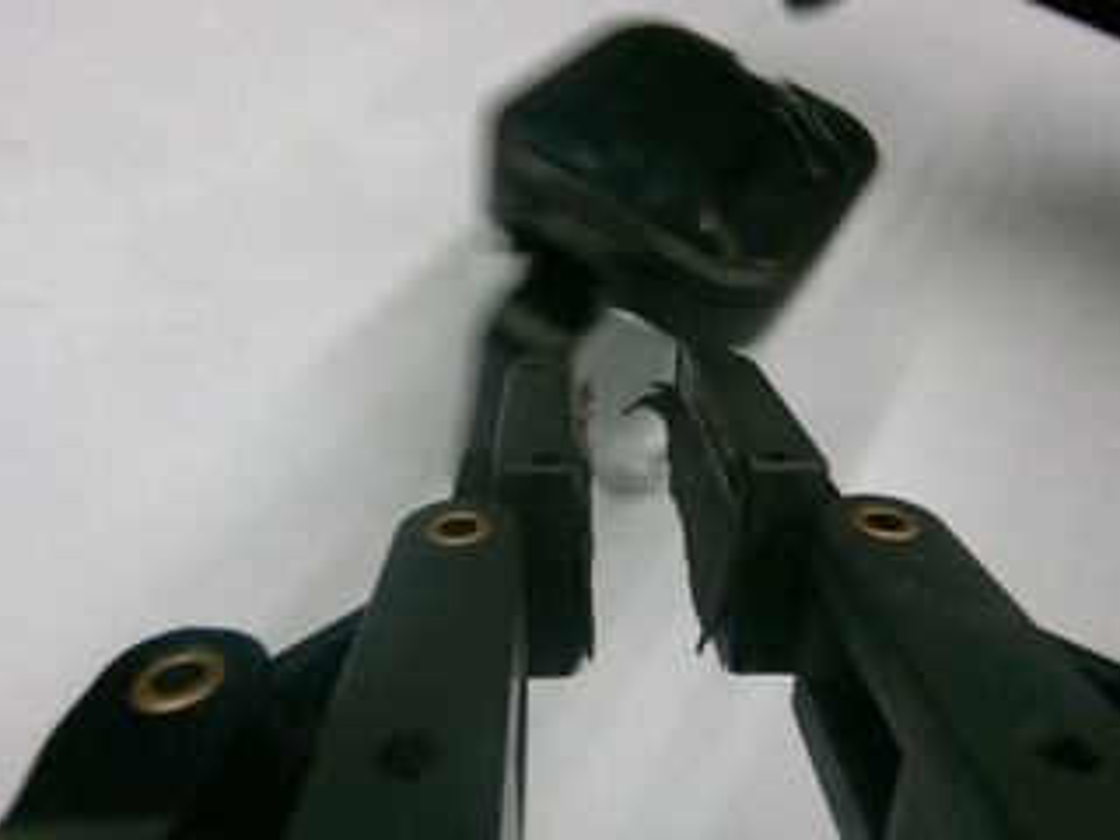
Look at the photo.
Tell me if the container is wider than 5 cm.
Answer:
Yes.
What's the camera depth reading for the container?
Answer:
15.3 cm.
